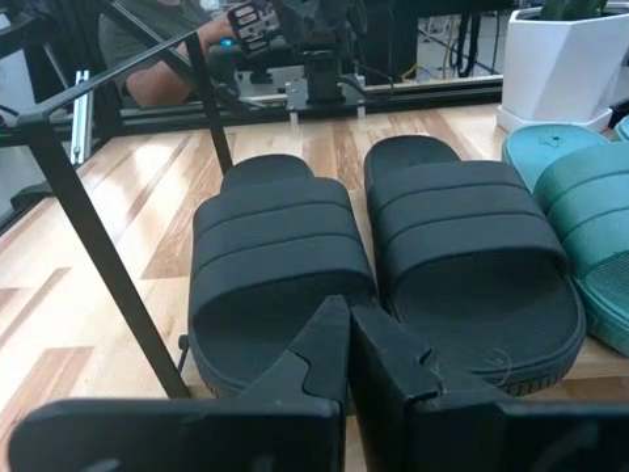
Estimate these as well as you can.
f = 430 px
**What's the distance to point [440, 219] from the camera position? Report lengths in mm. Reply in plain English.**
The z-distance from the camera to point [440, 219] is 215 mm.

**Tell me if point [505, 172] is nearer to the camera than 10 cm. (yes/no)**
No.

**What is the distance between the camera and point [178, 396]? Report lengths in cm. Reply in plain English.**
In this image, the depth of point [178, 396] is roughly 21.0 cm.

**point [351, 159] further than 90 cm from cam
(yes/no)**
No.

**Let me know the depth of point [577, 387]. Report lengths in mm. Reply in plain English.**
Point [577, 387] is at a depth of 217 mm.

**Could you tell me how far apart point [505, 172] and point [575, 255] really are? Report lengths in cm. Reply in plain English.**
Point [505, 172] and point [575, 255] sit about 5.7 cm from each other.

